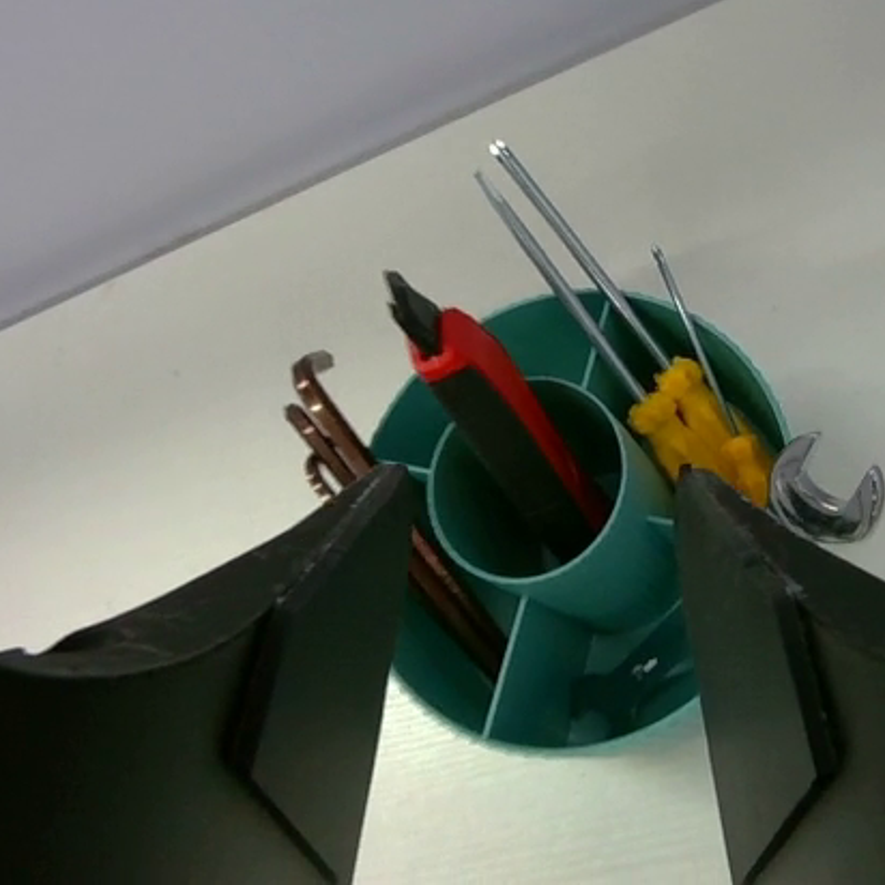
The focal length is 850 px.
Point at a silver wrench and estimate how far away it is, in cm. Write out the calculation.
Pixel: (828, 499)
Opposite edges: (776, 464), (875, 521)
Span in the image = sqrt((875 - 776)^2 + (521 - 464)^2) = 114 px
Physical span: about 2.8 cm
Distance = focal length * physical span / span in the image = 850 * 2.8 / 114 = 20.9 cm
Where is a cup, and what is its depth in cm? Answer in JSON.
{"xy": [585, 724], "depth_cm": 28.7}
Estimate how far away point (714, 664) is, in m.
0.115
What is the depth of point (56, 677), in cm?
4.6
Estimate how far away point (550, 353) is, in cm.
31.0
